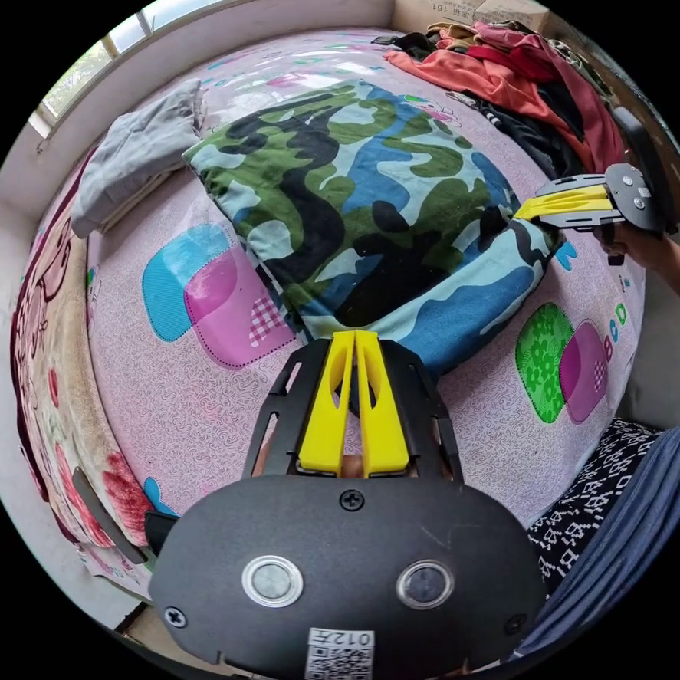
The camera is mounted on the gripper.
**When you look at this photo, can you tell me which of the two, the point at <326, 266> or the point at <259, 507>, is positioned farther away from the camera that took it?
A. the point at <326, 266> B. the point at <259, 507>**
A

**How far from the point at <259, 507> is the point at <326, 266>?
A. 34.4cm B. 16.5cm**
B

**Tell me how far into the scene the point at <153, 389> sits, measured from the camera.
A. 6.3cm B. 3.5cm C. 11.2cm D. 20.1cm**
D

**If I'm looking through this camera, how far away is the point at <534, 366>?
A. 18.7cm B. 9.1cm C. 38.5cm**
A

